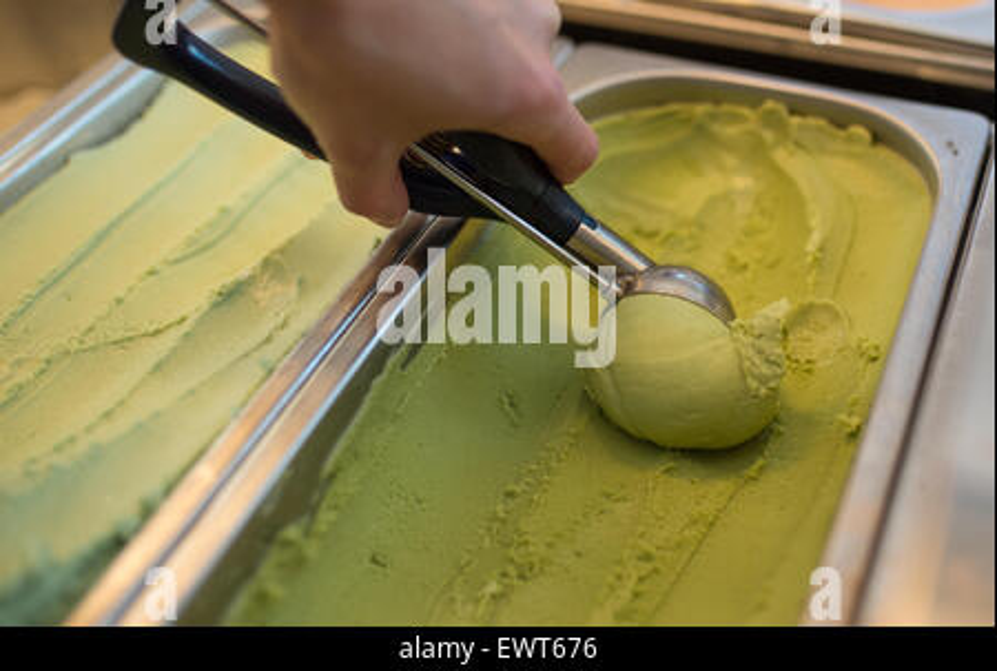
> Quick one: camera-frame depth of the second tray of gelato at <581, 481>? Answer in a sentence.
The second tray of gelato at <581, 481> appears at a camera distance of 0.396 m.
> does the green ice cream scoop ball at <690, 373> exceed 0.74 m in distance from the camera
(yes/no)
No.
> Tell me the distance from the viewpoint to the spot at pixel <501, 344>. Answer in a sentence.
The estimated depth of the spot at pixel <501, 344> from the camera is 0.422 m.
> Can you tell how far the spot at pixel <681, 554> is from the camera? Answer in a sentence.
Along the camera's viewing axis, the spot at pixel <681, 554> is 0.372 m out.
